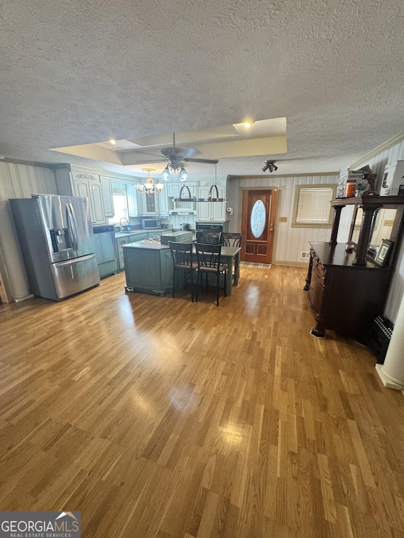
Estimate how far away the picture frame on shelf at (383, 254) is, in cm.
236.8
